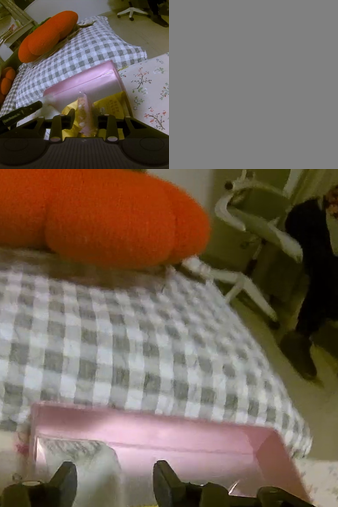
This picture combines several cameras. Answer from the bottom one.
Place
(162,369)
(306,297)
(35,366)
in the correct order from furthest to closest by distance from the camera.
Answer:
(306,297), (162,369), (35,366)

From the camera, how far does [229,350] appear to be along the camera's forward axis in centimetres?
37.8

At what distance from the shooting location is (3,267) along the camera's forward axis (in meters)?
0.333

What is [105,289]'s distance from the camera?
0.376 metres

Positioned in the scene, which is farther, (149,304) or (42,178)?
(149,304)

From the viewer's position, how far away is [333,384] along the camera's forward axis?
5.115ft

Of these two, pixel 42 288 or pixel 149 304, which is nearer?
pixel 42 288

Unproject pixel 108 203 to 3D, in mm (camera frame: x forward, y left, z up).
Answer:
(308, 56, 138)

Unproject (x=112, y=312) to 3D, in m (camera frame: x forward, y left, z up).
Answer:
(0.335, 0.057, 0.027)

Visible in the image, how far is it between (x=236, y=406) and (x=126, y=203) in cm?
24.0

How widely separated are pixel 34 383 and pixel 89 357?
0.054 meters

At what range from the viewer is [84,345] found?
283 mm

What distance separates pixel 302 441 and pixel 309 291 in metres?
1.152

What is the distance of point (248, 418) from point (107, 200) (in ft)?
0.885

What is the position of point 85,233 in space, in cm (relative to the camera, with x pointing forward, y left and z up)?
(30.3, 7.8, 10.5)

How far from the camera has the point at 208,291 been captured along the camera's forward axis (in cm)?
54.8

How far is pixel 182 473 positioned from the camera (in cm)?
29.1

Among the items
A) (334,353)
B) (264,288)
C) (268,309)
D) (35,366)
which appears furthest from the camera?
(264,288)

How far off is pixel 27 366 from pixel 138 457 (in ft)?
0.427

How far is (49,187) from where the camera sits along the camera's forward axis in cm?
28.8

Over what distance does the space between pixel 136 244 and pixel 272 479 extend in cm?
28.5

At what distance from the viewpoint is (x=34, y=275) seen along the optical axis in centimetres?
34.1

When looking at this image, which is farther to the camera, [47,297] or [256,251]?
[256,251]
